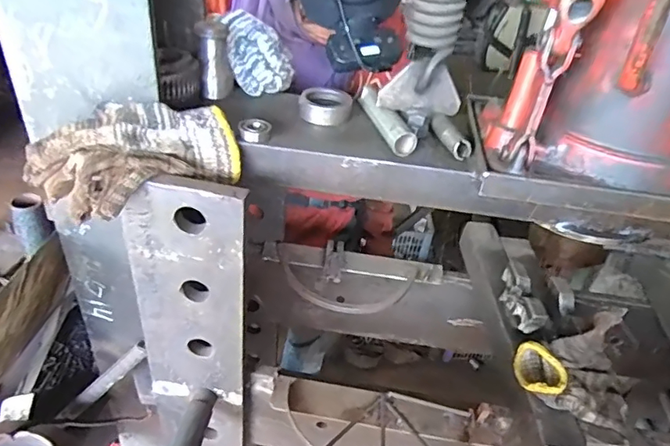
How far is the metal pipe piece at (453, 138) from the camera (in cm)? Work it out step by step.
Edge pixels: (432, 117), (468, 158)
True size ≈ 5.9 cm
Size in pixels = √((468 - 432)² + (158 - 117)²) = 55 px
Focal length ≈ 500 px
Depth = focal length × true size / size in pixels = 500 × 5.9 / 55 = 53.6 cm
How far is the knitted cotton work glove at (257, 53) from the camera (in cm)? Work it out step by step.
Edge pixels: (238, 9), (260, 97)
True size ≈ 11.5 cm
Size in pixels = √((260 - 238)² + (97 - 9)²) = 91 px
Depth = focal length × true size / size in pixels = 500 × 11.5 / 91 = 63.2 cm
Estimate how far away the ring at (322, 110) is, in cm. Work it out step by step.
Edge pixels: (298, 107), (352, 107)
True size ≈ 6.3 cm
Size in pixels = 352 - 298 = 54 px
Depth = focal length × true size / size in pixels = 500 × 6.3 / 54 = 58.3 cm
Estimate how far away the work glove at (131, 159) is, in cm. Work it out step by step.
Edge pixels: (25, 182), (229, 125)
True size ≈ 21.5 cm
Size in pixels = √((229 - 25)² + (182 - 125)²) = 212 px
Depth = focal length × true size / size in pixels = 500 × 21.5 / 212 = 50.7 cm
